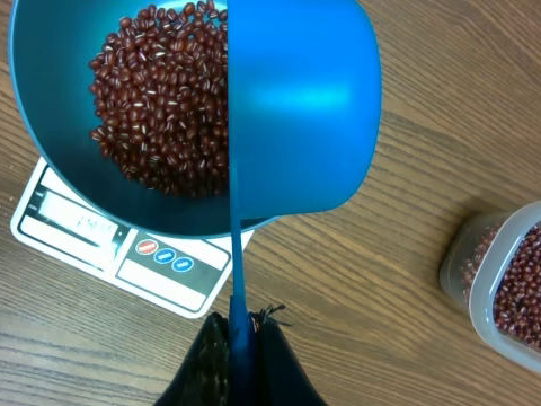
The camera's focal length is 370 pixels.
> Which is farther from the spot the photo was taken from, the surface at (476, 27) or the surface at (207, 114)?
surface at (476, 27)
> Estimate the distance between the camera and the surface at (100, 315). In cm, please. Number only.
27.6
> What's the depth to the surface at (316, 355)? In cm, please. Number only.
31.9
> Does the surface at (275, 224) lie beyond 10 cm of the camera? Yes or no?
yes
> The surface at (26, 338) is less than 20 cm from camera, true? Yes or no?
no
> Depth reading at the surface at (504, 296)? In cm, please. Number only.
31.7
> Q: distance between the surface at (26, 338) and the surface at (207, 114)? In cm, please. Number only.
22.1
